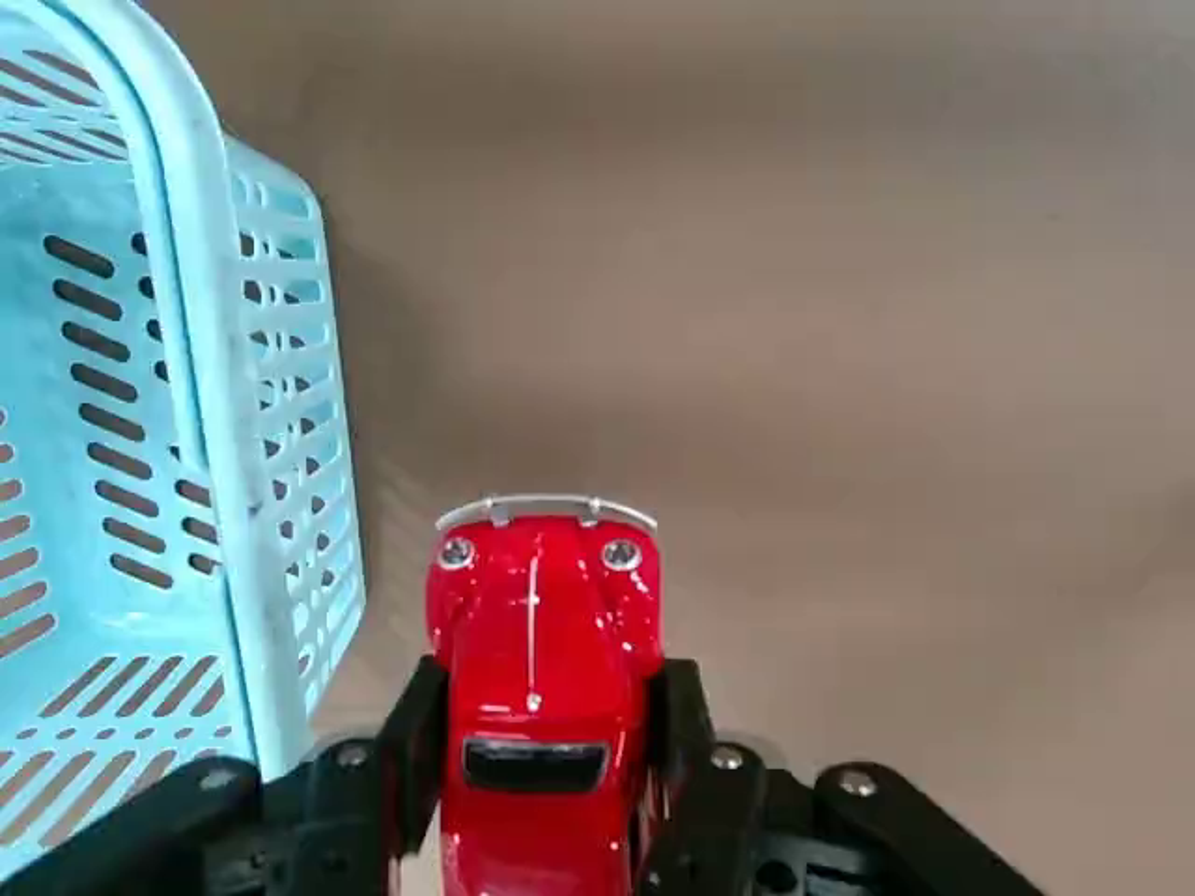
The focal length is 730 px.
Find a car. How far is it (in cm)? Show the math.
Pixel: (544, 646)
Edge pixels: (447, 696), (648, 696)
Size in pixels = 648 − 447 = 201 px
Real size ≈ 3.6 cm
Distance from the camera = focal length × real size / size in pixels = 730 × 3.6 / 201 = 13.1 cm
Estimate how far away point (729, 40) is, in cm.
34.4
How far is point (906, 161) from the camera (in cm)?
35.7
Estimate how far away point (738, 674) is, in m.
0.429
